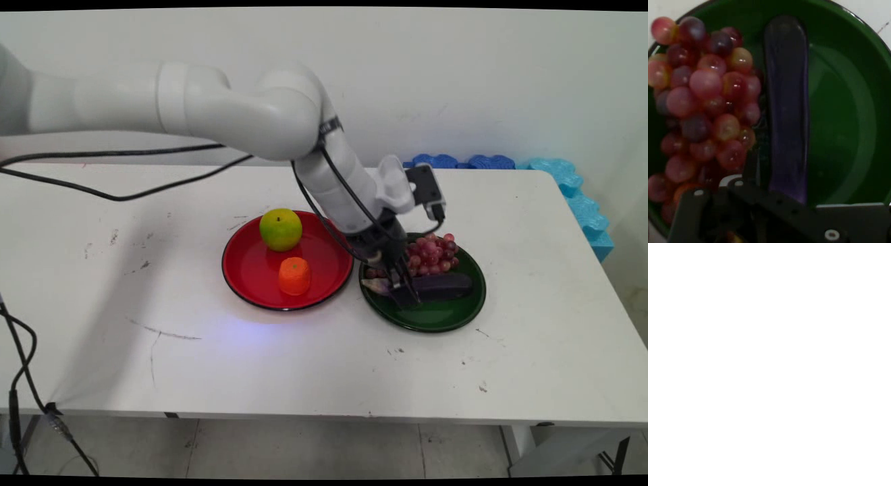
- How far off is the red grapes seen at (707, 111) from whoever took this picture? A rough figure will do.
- 21 cm
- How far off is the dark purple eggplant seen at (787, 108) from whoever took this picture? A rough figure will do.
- 23 cm
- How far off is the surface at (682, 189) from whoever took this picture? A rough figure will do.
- 21 cm
